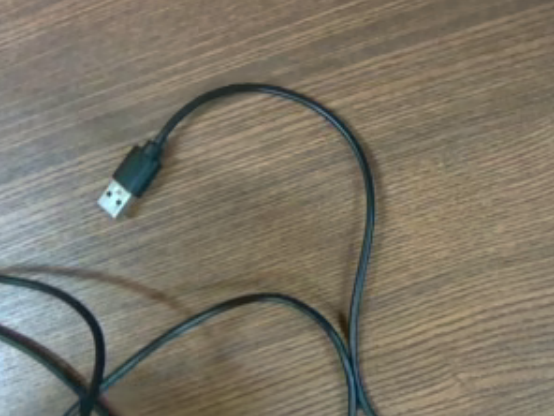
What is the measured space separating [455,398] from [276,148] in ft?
0.414

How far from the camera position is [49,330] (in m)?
0.268

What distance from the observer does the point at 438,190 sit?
24.4 centimetres

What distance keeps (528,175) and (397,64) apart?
0.071 m

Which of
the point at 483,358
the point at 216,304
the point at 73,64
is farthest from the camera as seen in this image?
the point at 73,64

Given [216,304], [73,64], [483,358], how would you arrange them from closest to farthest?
[483,358]
[216,304]
[73,64]

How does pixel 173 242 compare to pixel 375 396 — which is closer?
pixel 375 396

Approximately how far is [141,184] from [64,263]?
48 mm

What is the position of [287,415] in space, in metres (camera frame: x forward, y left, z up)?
(0.246, -0.005, -0.085)

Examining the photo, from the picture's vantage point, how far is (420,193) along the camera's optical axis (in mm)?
245

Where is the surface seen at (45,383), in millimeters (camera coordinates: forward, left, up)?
(266, 95, -73)

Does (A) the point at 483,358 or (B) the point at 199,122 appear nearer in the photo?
(A) the point at 483,358

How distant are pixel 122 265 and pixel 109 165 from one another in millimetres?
42

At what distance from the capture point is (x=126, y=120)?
270mm

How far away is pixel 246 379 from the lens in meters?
0.251

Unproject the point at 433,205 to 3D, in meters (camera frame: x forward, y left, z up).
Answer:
(0.243, -0.064, 0.001)

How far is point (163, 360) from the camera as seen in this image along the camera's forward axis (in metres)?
0.258

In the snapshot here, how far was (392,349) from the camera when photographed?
0.241m

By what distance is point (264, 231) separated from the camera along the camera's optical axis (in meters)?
0.255

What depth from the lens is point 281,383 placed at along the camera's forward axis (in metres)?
0.248

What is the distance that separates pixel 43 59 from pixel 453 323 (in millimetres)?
205

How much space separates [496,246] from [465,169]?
0.034 meters

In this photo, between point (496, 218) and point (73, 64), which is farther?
point (73, 64)
